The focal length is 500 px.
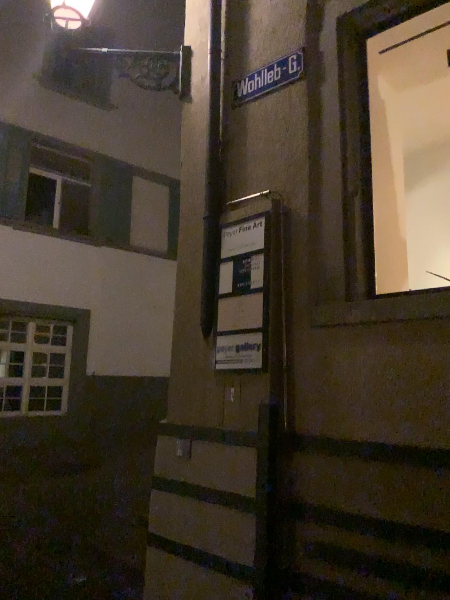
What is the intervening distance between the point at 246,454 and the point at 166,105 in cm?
268

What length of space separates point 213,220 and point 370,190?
3.57 ft

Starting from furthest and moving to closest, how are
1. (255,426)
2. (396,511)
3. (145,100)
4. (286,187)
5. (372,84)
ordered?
(145,100), (372,84), (286,187), (255,426), (396,511)

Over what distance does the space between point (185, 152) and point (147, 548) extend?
2790 mm

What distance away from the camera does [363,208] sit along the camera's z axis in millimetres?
2984

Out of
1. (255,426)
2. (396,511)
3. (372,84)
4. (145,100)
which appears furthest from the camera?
(145,100)

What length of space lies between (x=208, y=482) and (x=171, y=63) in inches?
124

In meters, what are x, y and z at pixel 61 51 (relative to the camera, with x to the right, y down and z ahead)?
(-1.29, -1.91, 3.96)

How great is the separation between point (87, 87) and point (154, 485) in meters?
3.03

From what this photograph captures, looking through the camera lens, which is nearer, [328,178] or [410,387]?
[410,387]

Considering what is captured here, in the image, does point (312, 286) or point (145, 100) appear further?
point (145, 100)

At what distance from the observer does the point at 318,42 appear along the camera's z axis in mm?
3193

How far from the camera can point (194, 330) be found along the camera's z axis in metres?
3.38

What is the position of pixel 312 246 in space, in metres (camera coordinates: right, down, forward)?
(0.52, -0.28, 2.97)

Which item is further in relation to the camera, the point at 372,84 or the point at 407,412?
the point at 372,84

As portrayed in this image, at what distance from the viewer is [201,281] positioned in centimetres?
348

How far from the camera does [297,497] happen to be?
8.93 feet

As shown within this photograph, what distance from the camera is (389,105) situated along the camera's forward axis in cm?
390

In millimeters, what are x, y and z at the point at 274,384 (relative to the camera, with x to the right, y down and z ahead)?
(286, 518, 2855)

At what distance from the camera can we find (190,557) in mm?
3010

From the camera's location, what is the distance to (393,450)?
7.97 ft

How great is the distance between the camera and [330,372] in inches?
108

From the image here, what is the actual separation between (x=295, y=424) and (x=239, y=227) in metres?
1.28
